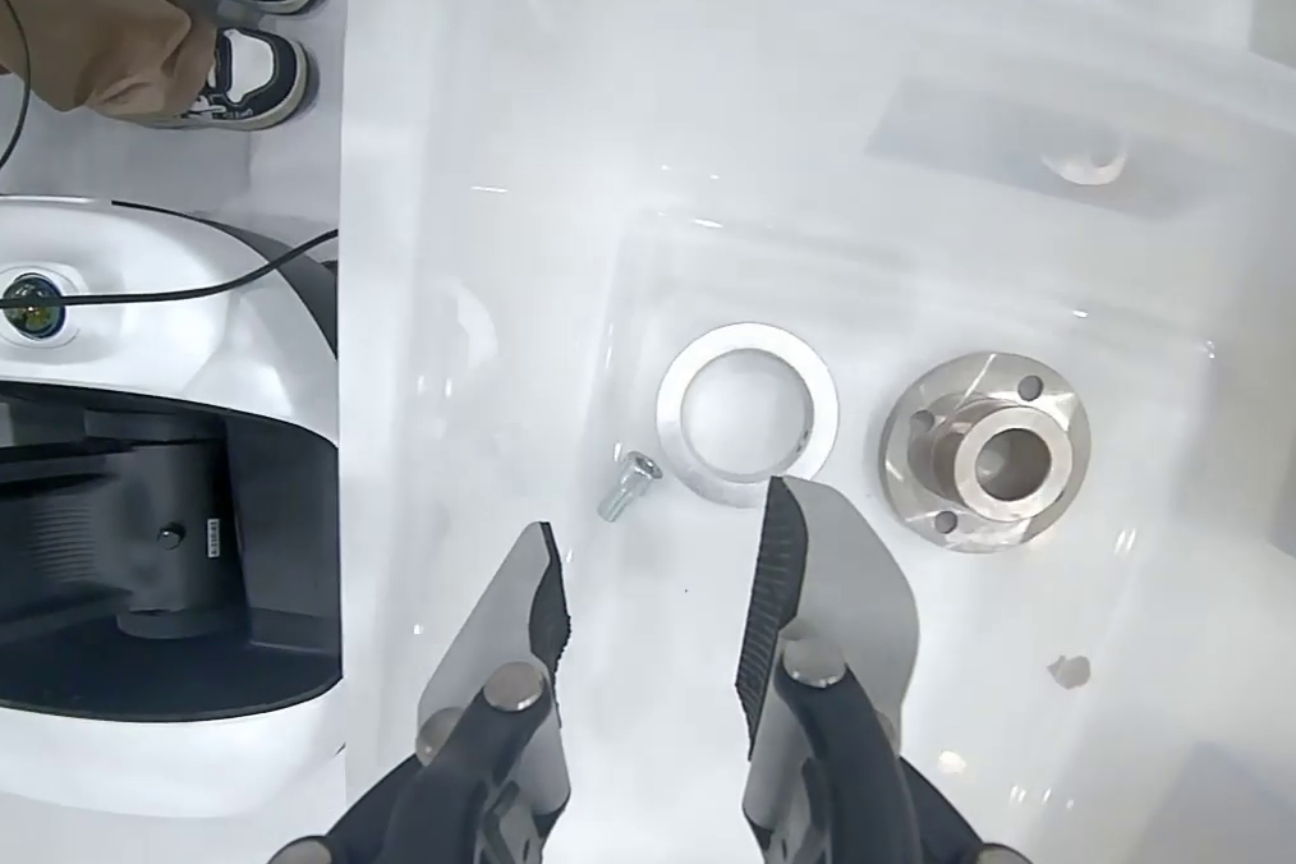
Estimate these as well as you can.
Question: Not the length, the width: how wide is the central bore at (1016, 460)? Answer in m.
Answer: 0.020

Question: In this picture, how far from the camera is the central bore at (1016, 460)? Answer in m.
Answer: 0.171

